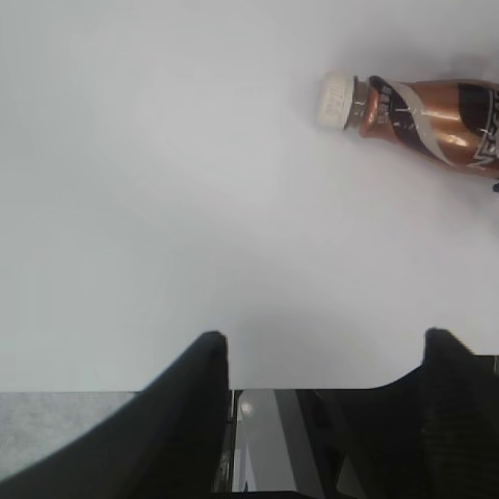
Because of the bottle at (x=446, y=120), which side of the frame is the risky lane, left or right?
right
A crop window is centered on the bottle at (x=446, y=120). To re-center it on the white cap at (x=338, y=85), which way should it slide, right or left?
left
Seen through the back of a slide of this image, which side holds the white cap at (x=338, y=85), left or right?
left
